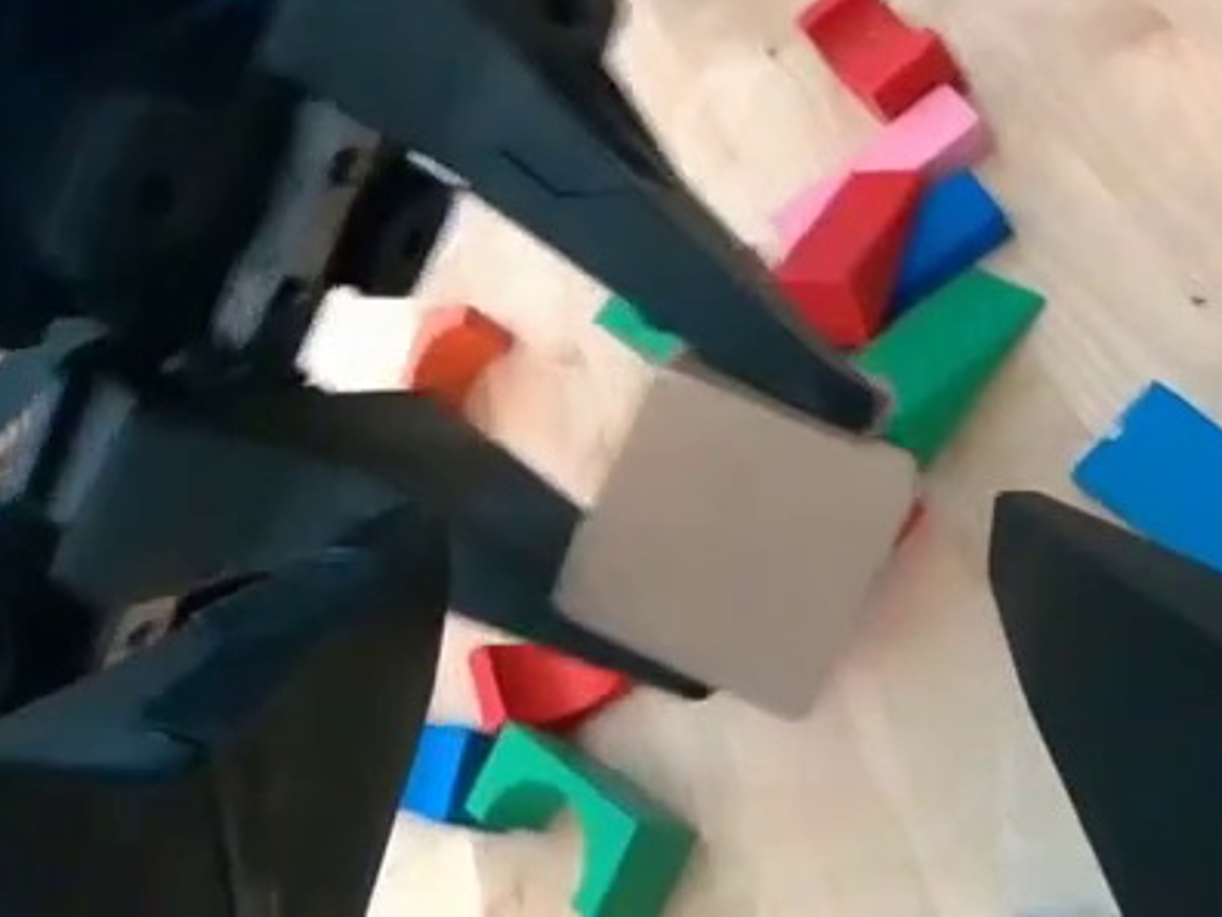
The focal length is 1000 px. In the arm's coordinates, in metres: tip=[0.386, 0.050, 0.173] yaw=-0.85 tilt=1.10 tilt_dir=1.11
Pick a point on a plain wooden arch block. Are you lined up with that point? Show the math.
Plain wooden arch block: pixel (732, 548)
Going straight down, the gripper lands at: (733, 545)
Offset right in the image ≈ 0.003 m
Offset up in the image ≈ -0.003 m
Image right, in the arm's axes = (cos(yaw), sin(yaw)) = (cos(-0.85), sin(-0.85)) = (0.660, -0.751)
Image up, in the arm's axes = (-sin(yaw), cos(yaw)) = (0.751, 0.660)
Move = offset right · image right + offset up · image up = 0.003 · (0.660, -0.751) + (-0.003) · (0.751, 0.660) = (0.000, -0.004) m
Target = tip + move = (0.386, 0.050) + (0.000, -0.004) = (0.386, 0.046) m
Distance to move = √(0.000² + (-0.004)²) = 0.004 m
Lined up (within 0.02 m)? 0.004 < 0.02, so yes
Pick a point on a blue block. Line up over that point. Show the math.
Blue block: pixel (1198, 495)
Going straight down, the gripper lands at: (733, 545)
Offset right in the image ≈ 0.034 m
Offset up in the image ≈ 0.066 m
Image right, in the arm's axes = (cos(yaw), sin(yaw)) = (cos(-0.85), sin(-0.85)) = (0.660, -0.751)
Image up, in the arm's axes = (-sin(yaw), cos(yaw)) = (0.751, 0.660)
Move = offset right · image right + offset up · image up = 0.034 · (0.660, -0.751) + 0.066 · (0.751, 0.660) = (0.072, 0.018) m
Target = tip + move = (0.386, 0.050) + (0.072, 0.018) = (0.458, 0.068) m
Distance to move = √(0.072² + 0.018²) = 0.074 m
Lined up already (within 0.02 m)? 0.074 ≥ 0.02, so no
